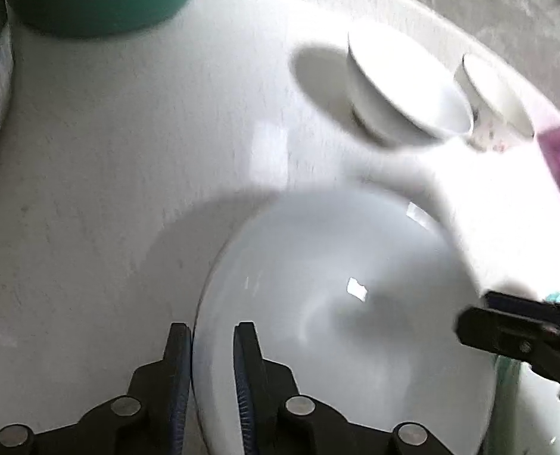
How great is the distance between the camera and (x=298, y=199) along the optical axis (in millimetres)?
148

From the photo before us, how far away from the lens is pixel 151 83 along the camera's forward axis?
221mm

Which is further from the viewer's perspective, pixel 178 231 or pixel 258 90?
pixel 258 90

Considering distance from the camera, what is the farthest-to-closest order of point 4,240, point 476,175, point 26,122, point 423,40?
point 423,40
point 476,175
point 26,122
point 4,240

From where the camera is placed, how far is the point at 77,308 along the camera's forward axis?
0.491 feet

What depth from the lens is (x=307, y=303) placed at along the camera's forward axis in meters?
0.17

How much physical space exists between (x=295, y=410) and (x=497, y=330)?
141 millimetres

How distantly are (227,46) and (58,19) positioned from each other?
0.433ft

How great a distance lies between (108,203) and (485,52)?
0.47 metres

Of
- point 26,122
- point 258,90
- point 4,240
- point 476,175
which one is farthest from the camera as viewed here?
point 476,175

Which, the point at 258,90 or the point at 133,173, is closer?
the point at 133,173

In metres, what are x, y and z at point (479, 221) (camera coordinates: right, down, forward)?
(0.179, -0.007, 0.293)

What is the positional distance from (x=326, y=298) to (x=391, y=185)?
125 millimetres

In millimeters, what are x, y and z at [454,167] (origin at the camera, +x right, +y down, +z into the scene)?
(163, -56, 310)

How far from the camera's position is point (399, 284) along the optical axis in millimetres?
179

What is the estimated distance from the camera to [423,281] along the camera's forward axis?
17.7cm

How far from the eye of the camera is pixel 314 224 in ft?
0.52

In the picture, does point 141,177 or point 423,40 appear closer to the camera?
point 141,177

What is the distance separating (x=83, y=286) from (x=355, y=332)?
0.14 m

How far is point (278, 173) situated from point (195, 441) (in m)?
0.16

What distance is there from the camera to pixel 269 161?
0.745 feet

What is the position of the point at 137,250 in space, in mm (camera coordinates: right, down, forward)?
(-71, 11, 173)

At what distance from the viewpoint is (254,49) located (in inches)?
10.77
